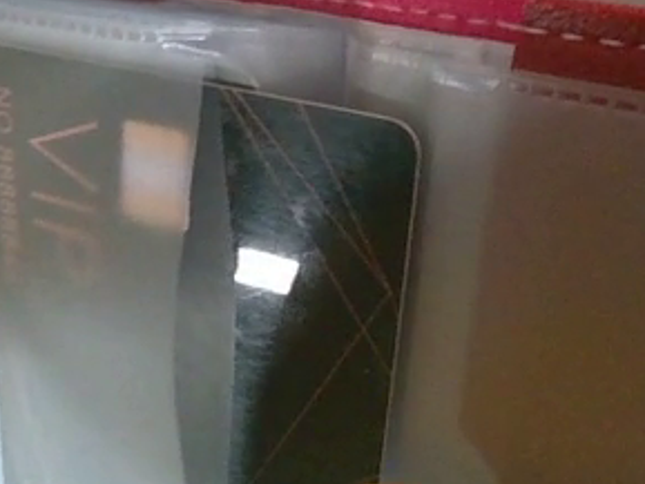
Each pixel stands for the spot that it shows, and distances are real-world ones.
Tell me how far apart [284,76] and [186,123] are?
0.013 m

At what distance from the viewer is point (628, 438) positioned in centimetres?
8.5

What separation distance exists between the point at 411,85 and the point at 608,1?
0.018 m

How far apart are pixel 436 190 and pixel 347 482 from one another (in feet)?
0.111

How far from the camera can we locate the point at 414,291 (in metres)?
0.088

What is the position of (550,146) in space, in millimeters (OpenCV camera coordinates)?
(20, -8, 79)

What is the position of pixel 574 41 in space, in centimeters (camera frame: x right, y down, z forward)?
(2.1, -1.7, 7.5)

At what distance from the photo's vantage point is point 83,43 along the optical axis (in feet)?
0.309

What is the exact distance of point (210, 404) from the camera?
98 mm

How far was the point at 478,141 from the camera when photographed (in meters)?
0.081

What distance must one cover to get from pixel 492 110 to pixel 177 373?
4.6cm

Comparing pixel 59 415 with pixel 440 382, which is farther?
pixel 59 415

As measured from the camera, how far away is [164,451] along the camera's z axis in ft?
0.343

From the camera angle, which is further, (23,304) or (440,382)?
(23,304)

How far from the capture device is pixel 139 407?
4.08 inches

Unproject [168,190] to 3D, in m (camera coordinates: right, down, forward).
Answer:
(-0.017, -0.006, 0.095)

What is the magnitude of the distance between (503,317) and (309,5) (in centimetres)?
3.5

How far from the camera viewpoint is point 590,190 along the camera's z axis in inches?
3.08

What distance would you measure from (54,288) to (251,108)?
3.8 centimetres

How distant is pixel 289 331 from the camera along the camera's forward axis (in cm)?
9.2
